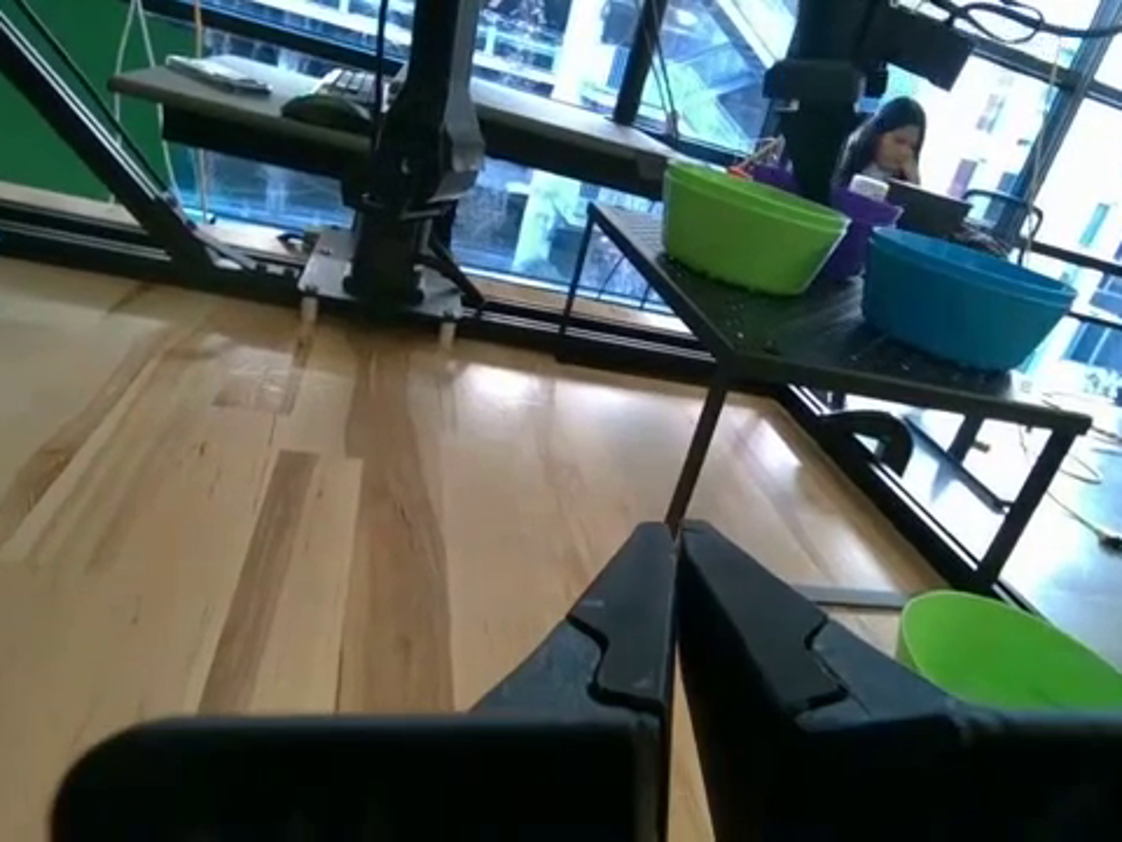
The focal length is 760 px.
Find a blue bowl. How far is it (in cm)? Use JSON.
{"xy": [971, 307], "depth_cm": 40.9}
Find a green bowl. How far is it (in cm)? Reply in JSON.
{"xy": [751, 235], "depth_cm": 43.7}
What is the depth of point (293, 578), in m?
0.330
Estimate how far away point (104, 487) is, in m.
0.350
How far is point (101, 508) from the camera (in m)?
0.337
